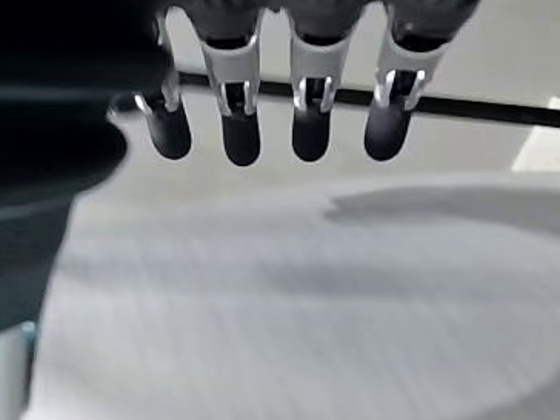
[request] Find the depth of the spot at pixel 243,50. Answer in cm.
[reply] Measured from the camera, the spot at pixel 243,50 is 13.0 cm away.
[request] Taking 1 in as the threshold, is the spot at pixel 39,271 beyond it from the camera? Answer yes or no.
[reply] yes
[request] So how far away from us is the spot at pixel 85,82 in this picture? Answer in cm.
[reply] The distance between the lens and the spot at pixel 85,82 is 5.9 cm.
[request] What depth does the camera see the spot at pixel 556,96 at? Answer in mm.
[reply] Looking through the camera, the spot at pixel 556,96 is about 875 mm away.
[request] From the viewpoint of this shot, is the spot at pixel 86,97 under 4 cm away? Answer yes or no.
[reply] no
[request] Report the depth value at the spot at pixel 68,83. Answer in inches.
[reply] The spot at pixel 68,83 is at a depth of 2.3 in.
